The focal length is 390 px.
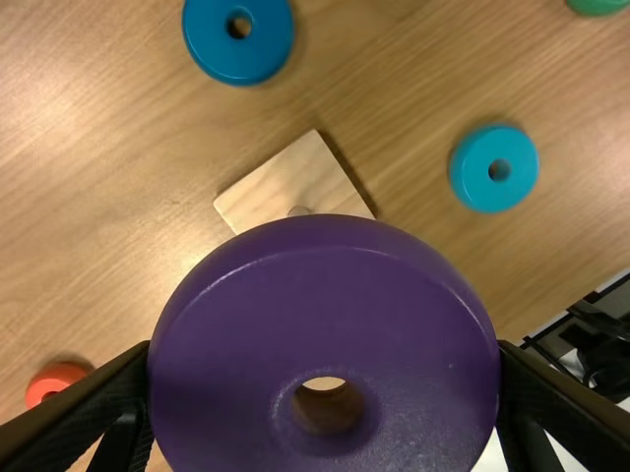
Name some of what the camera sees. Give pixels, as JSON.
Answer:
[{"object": "purple ring", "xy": [326, 285]}]

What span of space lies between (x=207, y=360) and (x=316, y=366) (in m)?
0.022

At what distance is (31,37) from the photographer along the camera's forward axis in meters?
0.235

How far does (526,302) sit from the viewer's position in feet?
1.040

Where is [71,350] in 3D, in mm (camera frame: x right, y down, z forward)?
(-185, 87, 286)

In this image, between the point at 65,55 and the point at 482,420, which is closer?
the point at 482,420

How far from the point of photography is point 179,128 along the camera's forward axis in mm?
257

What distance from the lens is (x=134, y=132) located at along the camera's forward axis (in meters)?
0.254

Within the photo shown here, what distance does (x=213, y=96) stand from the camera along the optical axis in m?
0.254

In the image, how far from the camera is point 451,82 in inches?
10.58

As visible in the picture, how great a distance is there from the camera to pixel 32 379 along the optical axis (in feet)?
0.901

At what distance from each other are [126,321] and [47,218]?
9.0 centimetres

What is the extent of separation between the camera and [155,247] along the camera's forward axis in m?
0.274

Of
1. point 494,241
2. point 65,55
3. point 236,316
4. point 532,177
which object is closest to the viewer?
point 236,316

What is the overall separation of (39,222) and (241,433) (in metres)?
0.258

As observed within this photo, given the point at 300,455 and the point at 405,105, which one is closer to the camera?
the point at 300,455

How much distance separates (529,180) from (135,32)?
0.924 ft

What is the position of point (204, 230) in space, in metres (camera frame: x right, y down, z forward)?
(-0.081, -0.003, 0.275)
